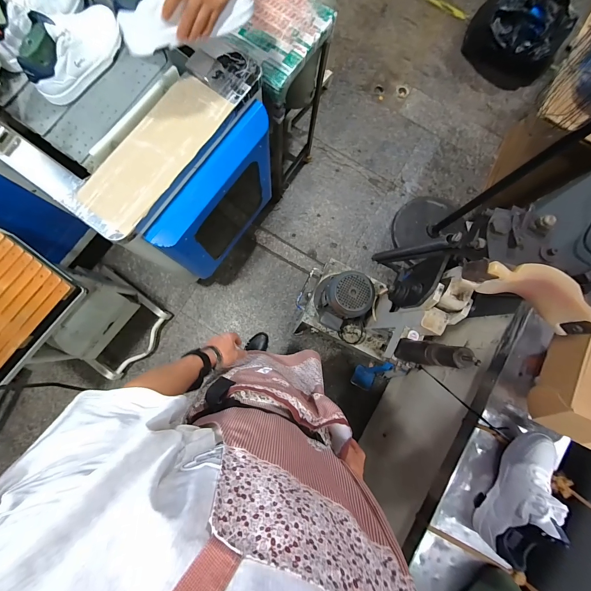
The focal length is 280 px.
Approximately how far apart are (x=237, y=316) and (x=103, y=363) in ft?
2.089

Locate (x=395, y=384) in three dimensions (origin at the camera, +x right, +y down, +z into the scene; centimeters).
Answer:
(46.2, 41.5, 129.3)

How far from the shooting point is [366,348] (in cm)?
114.6

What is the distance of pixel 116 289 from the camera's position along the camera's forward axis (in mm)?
1119

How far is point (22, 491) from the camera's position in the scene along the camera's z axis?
0.672ft

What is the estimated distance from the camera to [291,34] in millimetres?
822

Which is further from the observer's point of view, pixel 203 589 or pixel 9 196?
pixel 9 196

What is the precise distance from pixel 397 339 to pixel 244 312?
0.803 metres

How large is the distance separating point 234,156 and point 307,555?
840 millimetres

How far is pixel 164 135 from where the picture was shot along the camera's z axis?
67.5 cm

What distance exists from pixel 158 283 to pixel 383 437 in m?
1.246

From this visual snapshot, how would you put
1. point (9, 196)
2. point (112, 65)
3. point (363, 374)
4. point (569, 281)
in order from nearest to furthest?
1. point (569, 281)
2. point (112, 65)
3. point (9, 196)
4. point (363, 374)

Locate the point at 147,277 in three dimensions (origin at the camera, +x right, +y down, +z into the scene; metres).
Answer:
(-0.731, -0.090, 1.349)

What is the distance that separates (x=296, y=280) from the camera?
4.628 ft

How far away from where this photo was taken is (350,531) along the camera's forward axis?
0.803 ft

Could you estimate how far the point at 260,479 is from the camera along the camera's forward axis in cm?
24.2

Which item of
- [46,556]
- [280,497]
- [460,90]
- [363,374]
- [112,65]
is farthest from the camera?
[460,90]

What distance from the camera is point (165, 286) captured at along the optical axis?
4.457ft

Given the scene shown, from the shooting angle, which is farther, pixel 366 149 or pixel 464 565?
pixel 366 149

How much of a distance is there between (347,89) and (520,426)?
69.22 inches

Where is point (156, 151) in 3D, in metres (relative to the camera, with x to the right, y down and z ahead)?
(-0.335, -0.346, 0.665)

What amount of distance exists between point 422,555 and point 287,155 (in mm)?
1624

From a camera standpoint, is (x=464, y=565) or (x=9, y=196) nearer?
(x=464, y=565)
